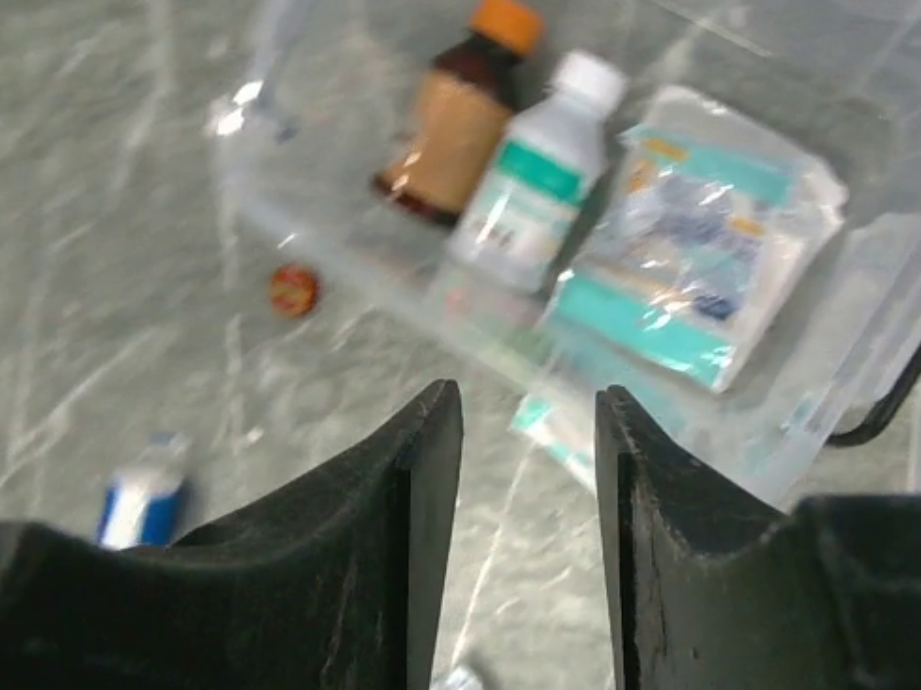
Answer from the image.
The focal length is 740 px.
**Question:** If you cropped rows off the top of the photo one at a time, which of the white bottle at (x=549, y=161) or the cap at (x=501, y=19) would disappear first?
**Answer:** the cap

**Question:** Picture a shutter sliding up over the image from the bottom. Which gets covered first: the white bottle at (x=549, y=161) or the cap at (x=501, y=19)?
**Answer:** the white bottle

